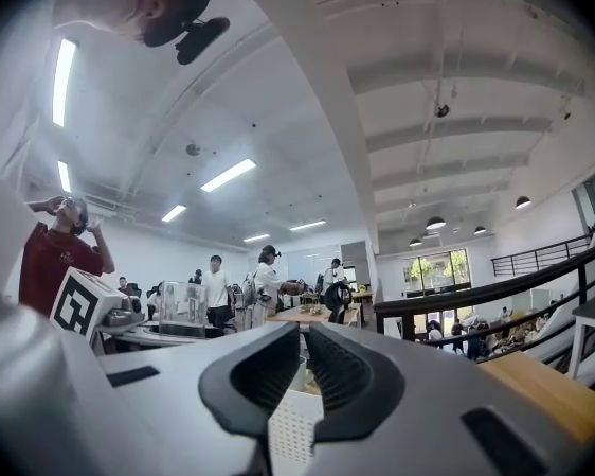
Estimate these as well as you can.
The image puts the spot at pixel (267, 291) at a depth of 2.08m.
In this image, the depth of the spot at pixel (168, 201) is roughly 4.21m.
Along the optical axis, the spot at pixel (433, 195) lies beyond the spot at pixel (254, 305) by 2.20m.
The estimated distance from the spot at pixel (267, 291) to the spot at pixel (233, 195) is 3.37m.
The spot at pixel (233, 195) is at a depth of 4.41m.
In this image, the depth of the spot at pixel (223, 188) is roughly 4.04m.
